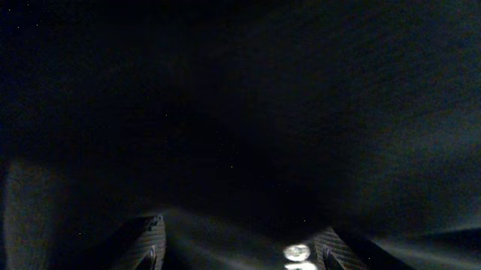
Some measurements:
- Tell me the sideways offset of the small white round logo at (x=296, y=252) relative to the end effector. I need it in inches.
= 1.0 to the right
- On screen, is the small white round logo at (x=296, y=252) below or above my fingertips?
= below
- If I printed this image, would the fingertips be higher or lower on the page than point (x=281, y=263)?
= higher
